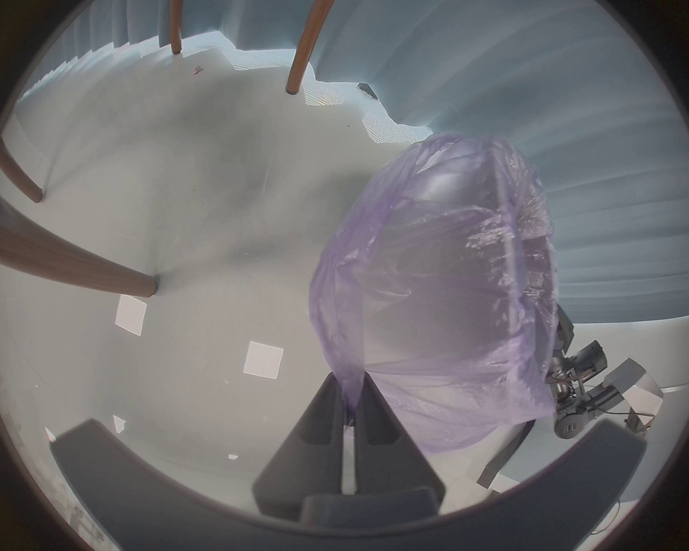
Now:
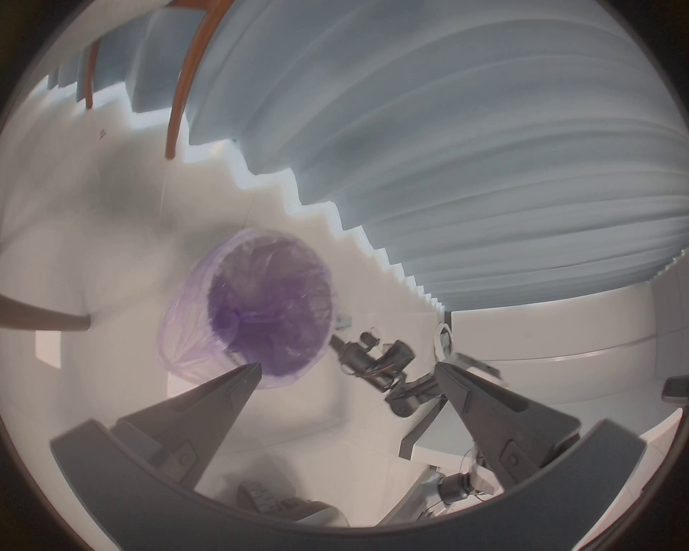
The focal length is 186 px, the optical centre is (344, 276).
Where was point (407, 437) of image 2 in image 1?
[492, 462]
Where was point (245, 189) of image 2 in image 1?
[383, 141]
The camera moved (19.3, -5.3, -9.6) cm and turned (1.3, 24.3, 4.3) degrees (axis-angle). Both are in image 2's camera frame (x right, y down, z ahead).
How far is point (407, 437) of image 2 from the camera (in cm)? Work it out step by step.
Same point in image 1: (492, 462)
Lens distortion: too large to triangulate
Depth by eye ≈ 100.1 cm
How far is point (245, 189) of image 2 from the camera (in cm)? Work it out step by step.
Same point in image 1: (383, 141)
Lens distortion: too large to triangulate
Depth by eye ≈ 47.5 cm
